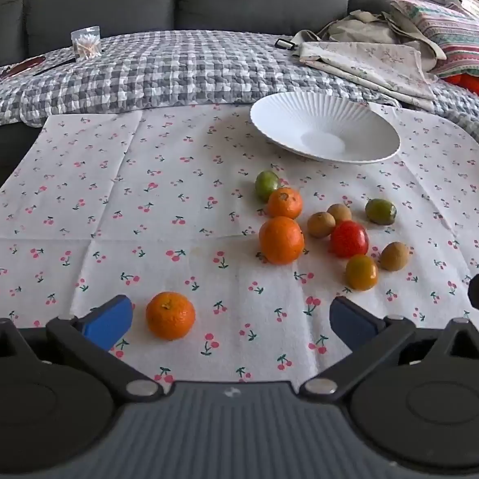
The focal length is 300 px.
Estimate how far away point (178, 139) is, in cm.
41.1
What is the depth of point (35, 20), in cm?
73.1
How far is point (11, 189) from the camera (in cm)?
34.0
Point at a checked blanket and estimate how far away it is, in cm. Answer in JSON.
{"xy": [173, 70], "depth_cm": 48.2}
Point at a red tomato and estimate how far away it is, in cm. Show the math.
Pixel: (348, 239)
Edge pixels: (348, 259), (350, 219)
Apparent span = √((350 − 348)² + (259 − 219)²) = 40 px
Real span ≈ 3.6 cm
Depth = focal length × real span ÷ apparent span = 300 × 3.6 ÷ 40 = 27.0 cm
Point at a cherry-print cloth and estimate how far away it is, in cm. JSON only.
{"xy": [154, 206], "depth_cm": 32.0}
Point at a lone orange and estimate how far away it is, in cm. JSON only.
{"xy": [169, 315], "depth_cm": 20.2}
